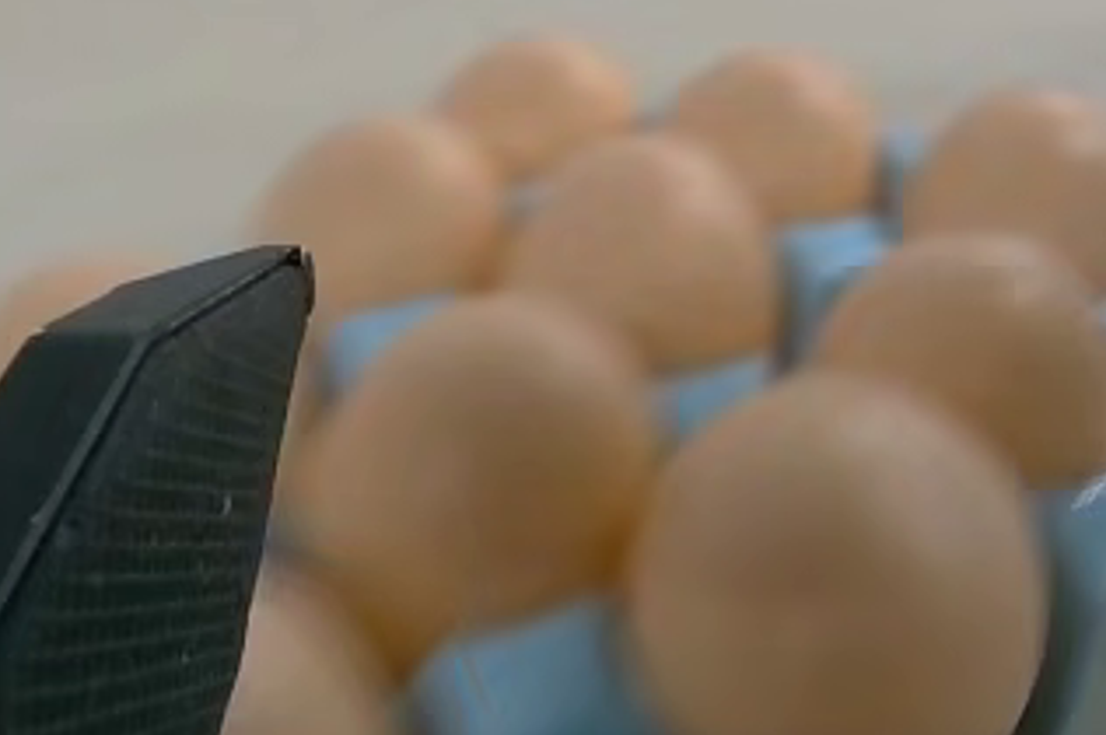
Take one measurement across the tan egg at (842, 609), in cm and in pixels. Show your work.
True span ≈ 4.1 cm
Opposite edges: (638, 545), (1038, 671)
Span in the image = √((1038 − 638)² + (671 − 545)²) = 419 px
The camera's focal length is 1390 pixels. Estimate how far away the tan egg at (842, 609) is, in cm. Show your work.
Distance = focal length × true span / span in the image = 1390 × 4.1 / 419 = 13.6 cm
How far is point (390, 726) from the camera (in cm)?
12.8
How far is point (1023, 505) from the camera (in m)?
0.149
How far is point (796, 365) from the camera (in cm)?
19.4
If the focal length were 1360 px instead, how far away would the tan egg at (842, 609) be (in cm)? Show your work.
Distance = focal length × true span / span in the image = 1360 × 4.1 / 419 = 13.3 cm
